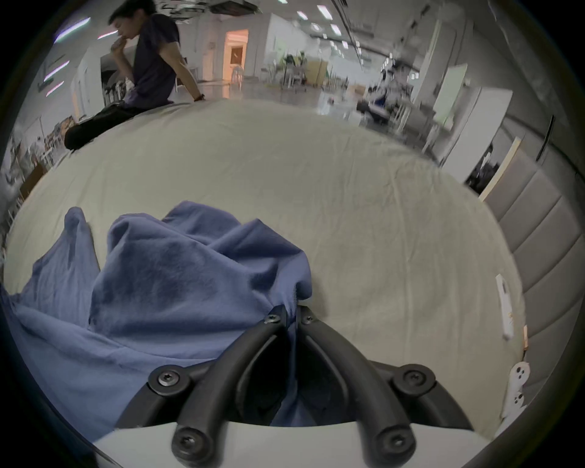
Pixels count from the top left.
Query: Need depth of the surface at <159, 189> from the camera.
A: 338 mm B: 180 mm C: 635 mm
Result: B
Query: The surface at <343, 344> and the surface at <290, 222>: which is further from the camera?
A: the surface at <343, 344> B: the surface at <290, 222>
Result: B
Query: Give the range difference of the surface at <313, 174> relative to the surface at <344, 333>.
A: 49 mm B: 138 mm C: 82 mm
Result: B
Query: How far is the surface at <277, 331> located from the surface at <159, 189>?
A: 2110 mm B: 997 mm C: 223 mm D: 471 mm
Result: C
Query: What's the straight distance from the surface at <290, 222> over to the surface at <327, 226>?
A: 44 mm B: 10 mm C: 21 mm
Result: A
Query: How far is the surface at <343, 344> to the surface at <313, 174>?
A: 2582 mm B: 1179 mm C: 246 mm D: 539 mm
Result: C
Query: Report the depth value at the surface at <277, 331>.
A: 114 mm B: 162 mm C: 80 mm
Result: C
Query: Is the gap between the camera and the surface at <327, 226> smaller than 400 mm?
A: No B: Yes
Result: B
